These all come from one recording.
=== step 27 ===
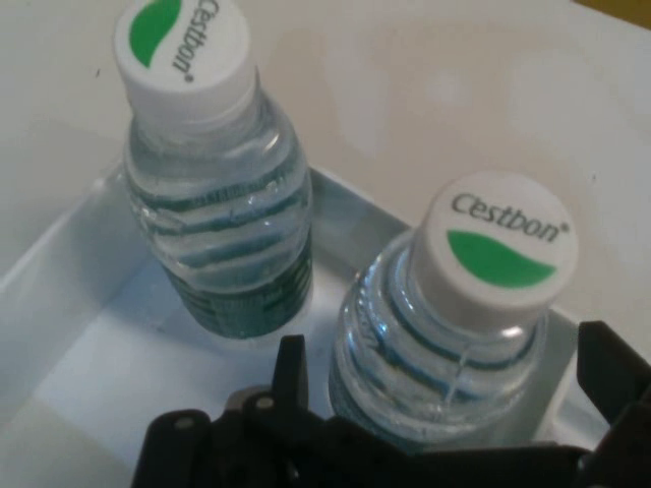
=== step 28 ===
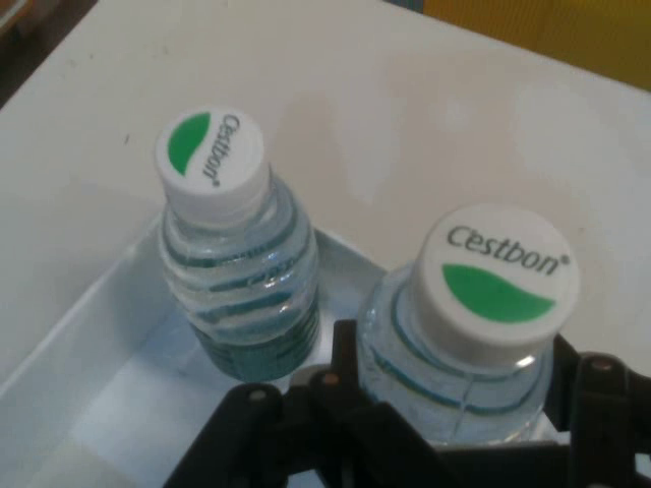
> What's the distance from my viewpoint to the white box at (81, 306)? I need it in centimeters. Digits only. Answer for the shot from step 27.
28.7
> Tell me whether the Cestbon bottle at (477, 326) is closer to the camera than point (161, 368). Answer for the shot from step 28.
yes
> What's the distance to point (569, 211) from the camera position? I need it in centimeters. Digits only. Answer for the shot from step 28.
39.0
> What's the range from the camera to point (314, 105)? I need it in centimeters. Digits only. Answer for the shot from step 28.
42.6
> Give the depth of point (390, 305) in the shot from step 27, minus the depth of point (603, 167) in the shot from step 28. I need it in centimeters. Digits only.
-24.7
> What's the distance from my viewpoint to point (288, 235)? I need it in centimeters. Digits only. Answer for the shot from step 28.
21.3
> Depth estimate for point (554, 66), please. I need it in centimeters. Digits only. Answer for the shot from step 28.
44.2
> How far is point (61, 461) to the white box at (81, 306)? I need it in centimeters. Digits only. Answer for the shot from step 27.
7.0
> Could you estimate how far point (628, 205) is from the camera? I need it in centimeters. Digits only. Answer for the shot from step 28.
39.2
